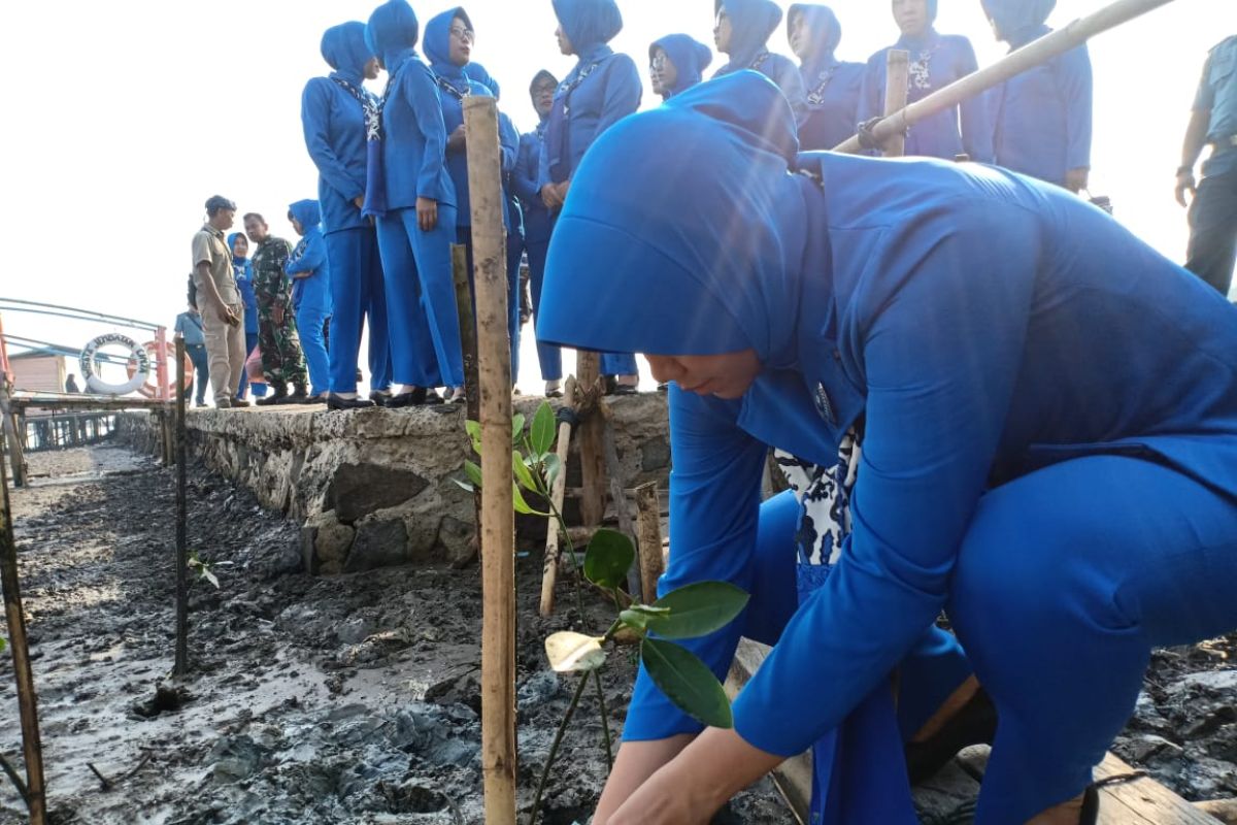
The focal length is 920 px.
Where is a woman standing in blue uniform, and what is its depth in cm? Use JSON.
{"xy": [341, 210], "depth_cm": 376.1}
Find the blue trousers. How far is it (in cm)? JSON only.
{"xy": [421, 299], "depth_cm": 358.5}
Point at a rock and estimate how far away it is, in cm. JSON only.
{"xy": [370, 490], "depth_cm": 335.7}
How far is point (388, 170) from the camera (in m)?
3.450
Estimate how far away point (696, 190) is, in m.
1.409
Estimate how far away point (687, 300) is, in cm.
142.2
